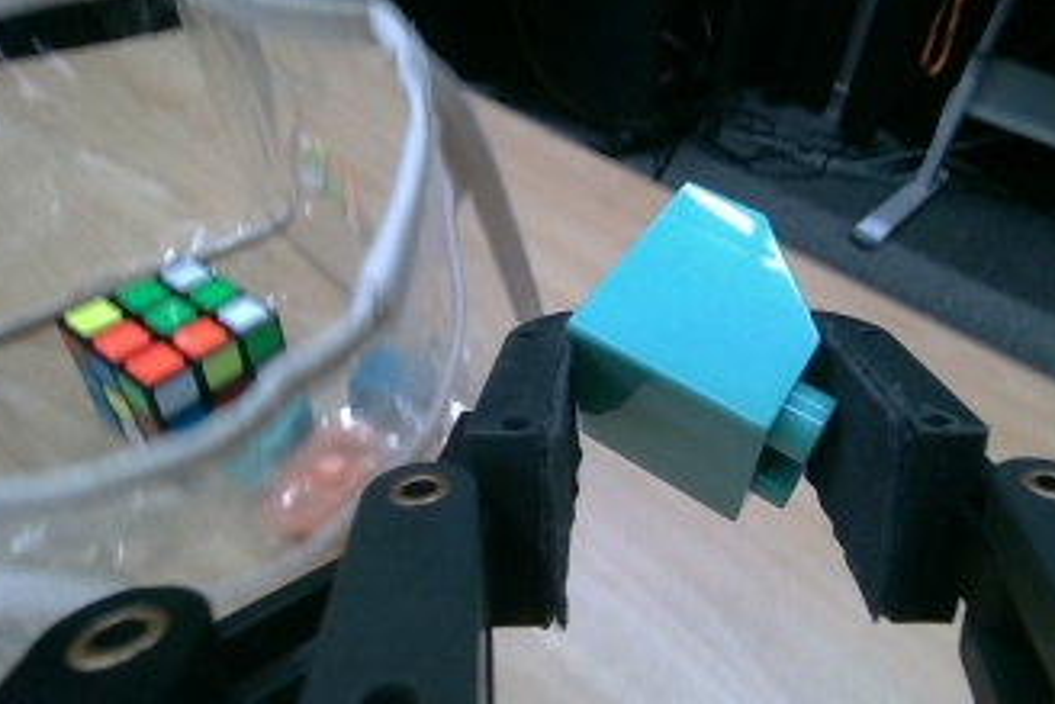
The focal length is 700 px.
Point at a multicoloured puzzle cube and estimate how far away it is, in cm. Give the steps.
Position in the image: (172, 342)
Edges: (89, 385), (264, 304)
Size in the image = √((264 − 89)² + (385 − 304)²) = 193 px
True size ≈ 7.2 cm
Depth = focal length × true size ÷ size in the image = 700 × 7.2 ÷ 193 = 26.1 cm
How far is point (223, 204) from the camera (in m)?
0.426
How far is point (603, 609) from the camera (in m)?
0.268
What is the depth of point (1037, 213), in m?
1.921
